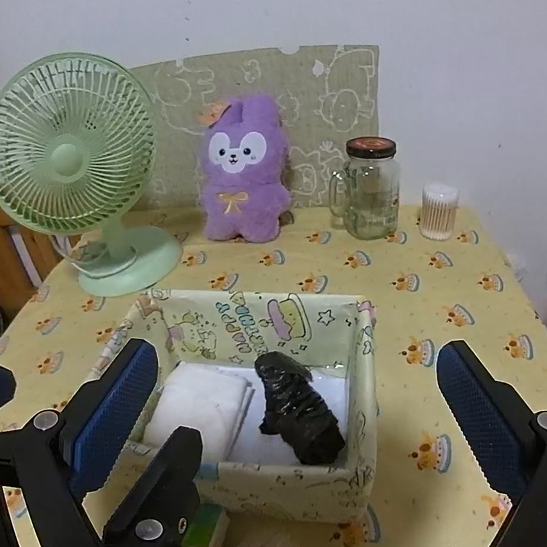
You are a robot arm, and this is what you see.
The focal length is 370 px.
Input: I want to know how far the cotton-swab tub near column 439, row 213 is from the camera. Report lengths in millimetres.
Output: Its depth is about 509 mm.
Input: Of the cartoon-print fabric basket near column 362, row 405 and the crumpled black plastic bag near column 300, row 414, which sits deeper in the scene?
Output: The more distant is the crumpled black plastic bag.
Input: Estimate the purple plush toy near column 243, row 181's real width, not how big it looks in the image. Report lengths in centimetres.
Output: About 12.7 cm, judging by the image.
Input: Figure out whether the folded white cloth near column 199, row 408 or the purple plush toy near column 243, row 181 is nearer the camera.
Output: The folded white cloth is the nearer one.
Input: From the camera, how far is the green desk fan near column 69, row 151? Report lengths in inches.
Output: Looks like 12.4 in.
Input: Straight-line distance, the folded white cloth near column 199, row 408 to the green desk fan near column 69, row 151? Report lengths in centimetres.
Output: Around 28.0 cm, point to point.
